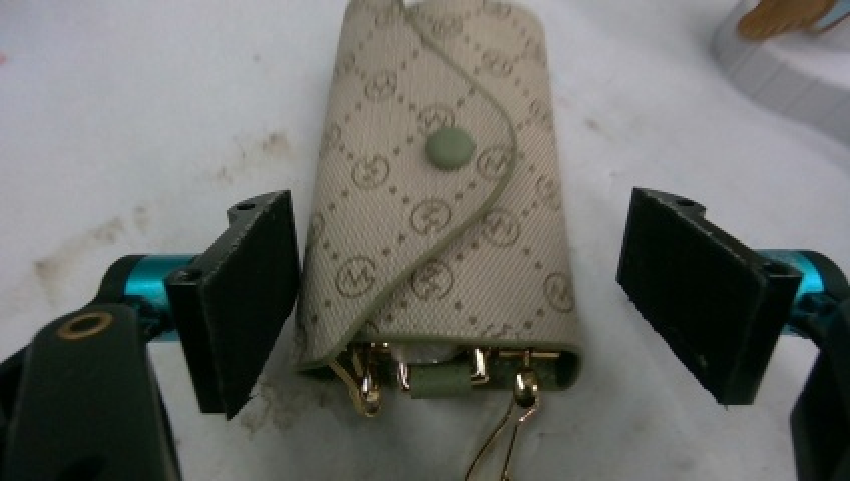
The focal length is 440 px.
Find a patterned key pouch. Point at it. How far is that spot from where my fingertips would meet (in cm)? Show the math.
Where the fingertips would meet: pixel (458, 265), depth ≈ 11.2 cm
Patterned key pouch: pixel (438, 305), depth ≈ 8.0 cm
Forward = object depth − fingertip depth = 8.0 − 11.2 = -3.2 cm
Right of the fingertips ≈ -0.6 cm
Down from the fingertips ≈ 0.6 cm
Total distance = √(forward² + right² + down²) = √((-3.2)² + (-0.6)² + 0.6²) = 3.3 cm
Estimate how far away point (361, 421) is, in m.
0.096
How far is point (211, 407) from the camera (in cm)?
7.0
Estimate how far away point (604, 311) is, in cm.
10.7
